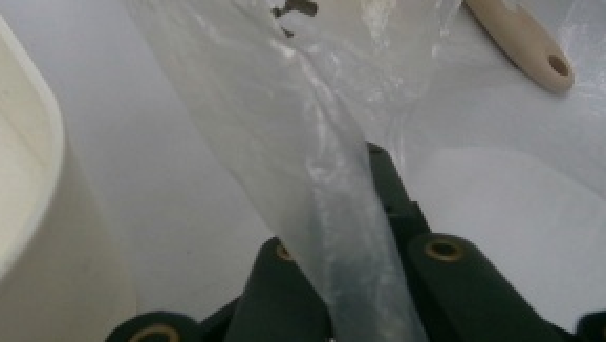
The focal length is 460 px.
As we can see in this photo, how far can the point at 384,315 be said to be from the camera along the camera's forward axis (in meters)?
0.07

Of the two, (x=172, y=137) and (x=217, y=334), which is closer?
(x=217, y=334)

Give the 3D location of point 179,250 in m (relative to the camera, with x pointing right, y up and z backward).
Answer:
(-0.046, -0.030, -0.171)

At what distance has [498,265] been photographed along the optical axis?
0.575 ft

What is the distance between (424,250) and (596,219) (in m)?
0.15

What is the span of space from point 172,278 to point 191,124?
2.73 inches

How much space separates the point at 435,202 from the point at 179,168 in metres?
0.11

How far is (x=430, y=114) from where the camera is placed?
0.21 metres

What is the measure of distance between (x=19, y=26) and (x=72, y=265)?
19.3cm

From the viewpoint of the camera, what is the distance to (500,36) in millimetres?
237

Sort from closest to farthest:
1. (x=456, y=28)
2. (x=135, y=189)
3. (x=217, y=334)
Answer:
(x=217, y=334)
(x=135, y=189)
(x=456, y=28)

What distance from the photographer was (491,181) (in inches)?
7.68

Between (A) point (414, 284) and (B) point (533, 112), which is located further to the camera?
(B) point (533, 112)

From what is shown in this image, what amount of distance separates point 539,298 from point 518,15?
148mm

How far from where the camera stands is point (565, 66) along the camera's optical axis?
22.5 centimetres

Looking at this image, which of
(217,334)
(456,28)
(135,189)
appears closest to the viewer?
(217,334)

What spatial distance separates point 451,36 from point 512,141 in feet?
0.23

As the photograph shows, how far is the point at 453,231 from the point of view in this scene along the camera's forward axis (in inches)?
7.16

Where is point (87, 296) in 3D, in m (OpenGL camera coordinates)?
(-0.051, -0.029, -0.107)

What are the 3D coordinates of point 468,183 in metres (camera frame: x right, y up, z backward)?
(0.070, -0.005, -0.193)

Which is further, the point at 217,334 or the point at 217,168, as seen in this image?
the point at 217,168

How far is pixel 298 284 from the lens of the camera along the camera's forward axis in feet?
0.24

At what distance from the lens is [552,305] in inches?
6.59
